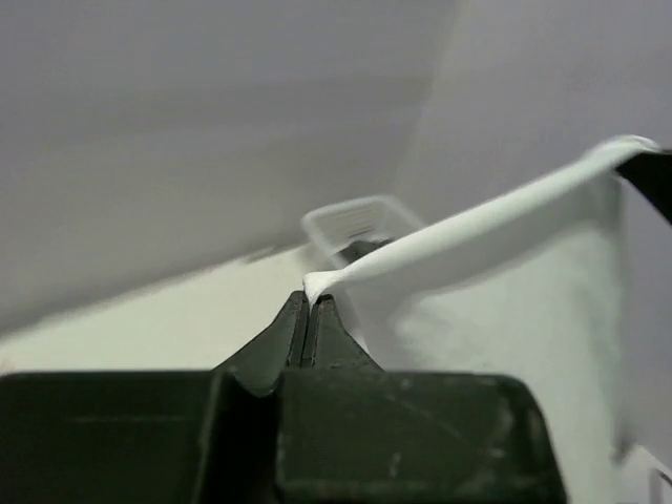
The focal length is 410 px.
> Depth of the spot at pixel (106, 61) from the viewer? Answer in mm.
Its depth is about 510 millimeters.
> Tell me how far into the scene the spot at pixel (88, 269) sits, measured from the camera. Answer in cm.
About 69.2 centimeters from the camera.
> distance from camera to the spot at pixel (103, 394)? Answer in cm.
Around 3.4 centimeters.
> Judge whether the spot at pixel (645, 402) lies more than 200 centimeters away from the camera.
no
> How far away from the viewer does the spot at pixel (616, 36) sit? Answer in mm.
The spot at pixel (616, 36) sits about 628 millimeters away.
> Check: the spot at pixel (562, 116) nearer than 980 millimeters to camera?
yes
